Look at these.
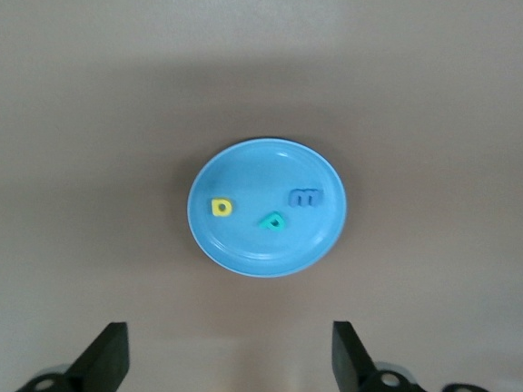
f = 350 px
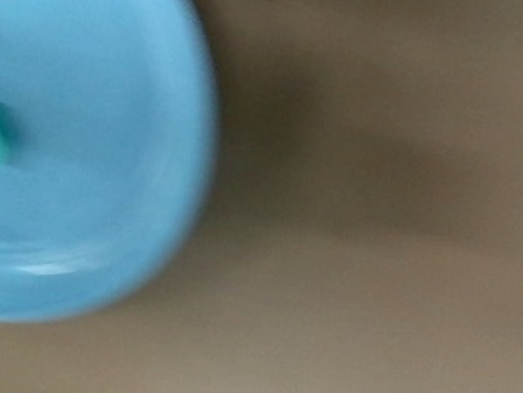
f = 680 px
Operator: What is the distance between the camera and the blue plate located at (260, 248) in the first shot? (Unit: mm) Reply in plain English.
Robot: Estimated at 485 millimeters.
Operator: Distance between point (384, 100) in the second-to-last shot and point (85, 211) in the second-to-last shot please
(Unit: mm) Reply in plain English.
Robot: Around 394 millimeters.
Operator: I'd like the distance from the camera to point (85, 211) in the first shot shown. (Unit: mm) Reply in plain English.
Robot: Roughly 448 millimeters from the viewpoint.
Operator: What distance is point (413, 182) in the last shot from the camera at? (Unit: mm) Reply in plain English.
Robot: 242 millimeters, roughly.
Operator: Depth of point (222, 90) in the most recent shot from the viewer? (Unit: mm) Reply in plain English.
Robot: Roughly 233 millimeters.
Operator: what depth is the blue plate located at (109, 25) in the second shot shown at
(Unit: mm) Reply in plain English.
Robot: 221 millimeters, roughly.
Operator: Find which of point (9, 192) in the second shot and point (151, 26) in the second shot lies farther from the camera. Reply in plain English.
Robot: The more distant is point (9, 192) in the second shot.
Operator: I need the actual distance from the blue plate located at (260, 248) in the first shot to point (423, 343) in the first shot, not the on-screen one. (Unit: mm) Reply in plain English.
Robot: About 350 millimeters.
